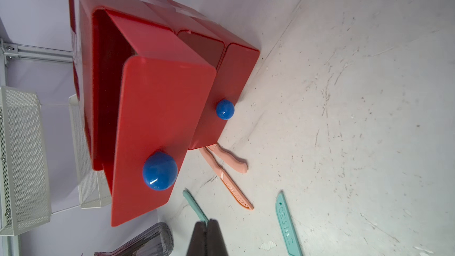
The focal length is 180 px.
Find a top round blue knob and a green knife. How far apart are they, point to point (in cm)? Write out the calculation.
Top round blue knob: pixel (159, 168), depth ~ 14.9 cm
Green knife: pixel (293, 246), depth ~ 25.6 cm
Difference across the image ~ 20.9 cm
Depth difference = 25.6 - 14.9 = 10.7 cm
Straight-line distance = sqrt(difference across the image**2 + depth difference**2) = sqrt(20.9**2 + 10.7**2) = 23.5 cm
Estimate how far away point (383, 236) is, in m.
0.184
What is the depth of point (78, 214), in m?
0.581
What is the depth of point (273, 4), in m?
0.254
